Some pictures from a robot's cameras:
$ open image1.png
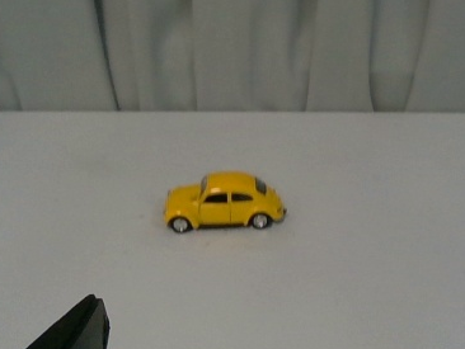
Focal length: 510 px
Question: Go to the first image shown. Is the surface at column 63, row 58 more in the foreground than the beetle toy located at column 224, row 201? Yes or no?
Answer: No.

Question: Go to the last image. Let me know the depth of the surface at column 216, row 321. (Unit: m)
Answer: 0.374 m.

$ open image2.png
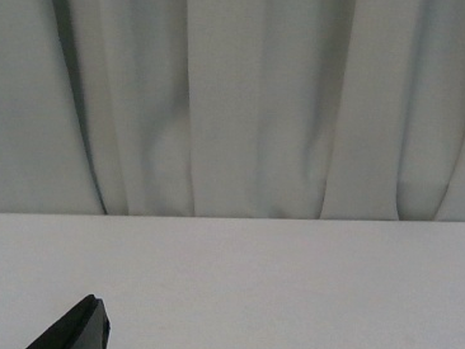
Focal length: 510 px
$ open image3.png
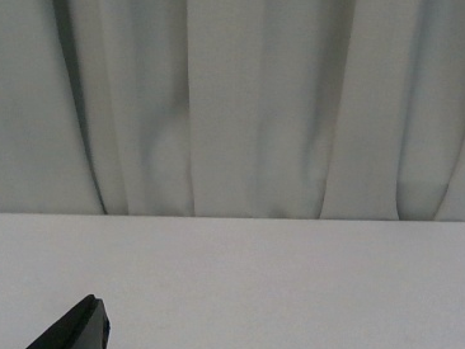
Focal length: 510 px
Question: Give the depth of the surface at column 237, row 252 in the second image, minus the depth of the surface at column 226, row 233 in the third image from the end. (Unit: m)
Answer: 0.089 m.

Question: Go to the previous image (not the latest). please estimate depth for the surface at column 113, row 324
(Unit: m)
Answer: 0.456 m.

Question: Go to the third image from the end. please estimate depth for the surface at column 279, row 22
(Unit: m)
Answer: 0.611 m.

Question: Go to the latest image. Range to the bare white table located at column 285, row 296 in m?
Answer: 0.481 m.

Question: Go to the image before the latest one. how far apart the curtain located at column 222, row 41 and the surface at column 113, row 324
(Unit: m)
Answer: 0.273 m.

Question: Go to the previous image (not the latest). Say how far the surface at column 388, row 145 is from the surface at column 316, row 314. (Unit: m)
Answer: 0.181 m.

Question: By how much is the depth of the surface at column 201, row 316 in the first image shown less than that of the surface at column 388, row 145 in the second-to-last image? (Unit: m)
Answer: 0.123 m.

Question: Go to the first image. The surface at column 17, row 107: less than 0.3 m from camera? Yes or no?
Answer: No.

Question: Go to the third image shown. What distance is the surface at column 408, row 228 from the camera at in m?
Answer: 0.571 m.

